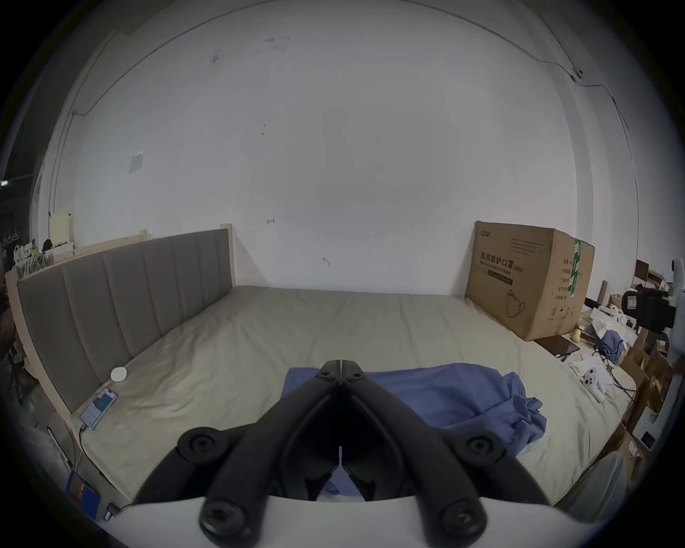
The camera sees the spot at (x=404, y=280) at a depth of one thousand one hundred ninety-four millimetres.
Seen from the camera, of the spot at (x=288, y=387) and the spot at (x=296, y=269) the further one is the spot at (x=296, y=269).
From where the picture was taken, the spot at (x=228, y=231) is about one thousand eighty-six millimetres away.
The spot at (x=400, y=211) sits one thousand eighty-eight millimetres from the camera.
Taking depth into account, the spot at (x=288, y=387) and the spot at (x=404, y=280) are nine hundred forty-one millimetres apart.
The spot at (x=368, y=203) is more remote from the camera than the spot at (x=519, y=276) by three hundred sixty-one millimetres.
